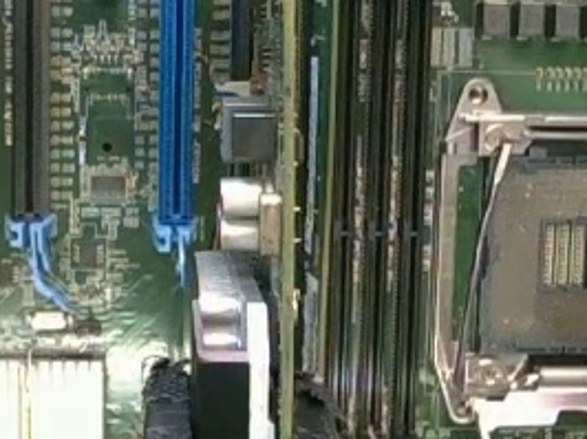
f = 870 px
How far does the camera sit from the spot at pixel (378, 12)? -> about 246 mm
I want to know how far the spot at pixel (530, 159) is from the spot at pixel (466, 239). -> about 30 mm
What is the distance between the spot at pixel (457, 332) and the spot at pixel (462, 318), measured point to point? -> about 4 mm
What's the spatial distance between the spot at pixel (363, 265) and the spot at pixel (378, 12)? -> about 74 mm
